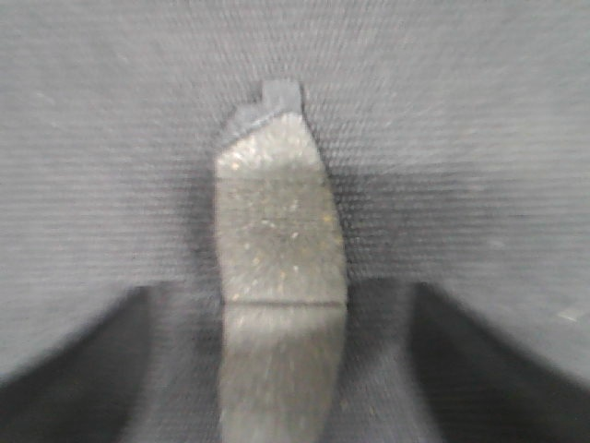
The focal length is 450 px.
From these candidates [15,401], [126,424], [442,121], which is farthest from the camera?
[442,121]

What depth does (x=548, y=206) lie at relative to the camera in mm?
139

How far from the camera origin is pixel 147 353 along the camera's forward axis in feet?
0.356

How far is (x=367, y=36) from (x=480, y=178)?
5.4 centimetres

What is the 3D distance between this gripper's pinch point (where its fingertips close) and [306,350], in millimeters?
17

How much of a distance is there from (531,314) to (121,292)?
0.431ft

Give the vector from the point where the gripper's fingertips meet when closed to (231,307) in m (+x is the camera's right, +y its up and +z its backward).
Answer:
(-0.015, -0.001, -0.013)

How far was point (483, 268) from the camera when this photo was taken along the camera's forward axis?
0.143 meters

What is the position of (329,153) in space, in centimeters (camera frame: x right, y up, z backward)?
(1.4, 1.4, -13.8)

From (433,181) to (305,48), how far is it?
0.180ft

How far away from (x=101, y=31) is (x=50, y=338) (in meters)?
0.099

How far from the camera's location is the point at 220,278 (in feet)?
0.442

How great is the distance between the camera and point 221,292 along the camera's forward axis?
0.136 m

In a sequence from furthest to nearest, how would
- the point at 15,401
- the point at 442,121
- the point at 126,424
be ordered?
the point at 442,121 → the point at 126,424 → the point at 15,401

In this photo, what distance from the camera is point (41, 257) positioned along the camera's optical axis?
0.146 meters

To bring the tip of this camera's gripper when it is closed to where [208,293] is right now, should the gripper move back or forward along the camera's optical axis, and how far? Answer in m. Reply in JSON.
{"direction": "forward", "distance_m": 0.025}

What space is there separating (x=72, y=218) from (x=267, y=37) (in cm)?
8.1

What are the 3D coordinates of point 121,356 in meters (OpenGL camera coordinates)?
(-0.033, -0.031, -0.092)

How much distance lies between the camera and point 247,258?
0.422ft

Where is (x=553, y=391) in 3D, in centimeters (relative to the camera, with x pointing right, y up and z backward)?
(4.3, -3.0, -7.2)

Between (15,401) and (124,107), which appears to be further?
(124,107)

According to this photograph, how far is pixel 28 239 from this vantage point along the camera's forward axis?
0.474ft

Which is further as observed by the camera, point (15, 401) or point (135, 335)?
point (135, 335)

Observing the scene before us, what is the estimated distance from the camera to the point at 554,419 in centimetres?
6.4

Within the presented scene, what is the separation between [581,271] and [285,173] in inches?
3.87

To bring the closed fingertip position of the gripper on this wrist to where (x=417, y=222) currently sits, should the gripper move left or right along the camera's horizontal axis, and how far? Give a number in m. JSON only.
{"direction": "right", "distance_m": 0.041}

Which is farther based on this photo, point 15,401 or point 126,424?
point 126,424
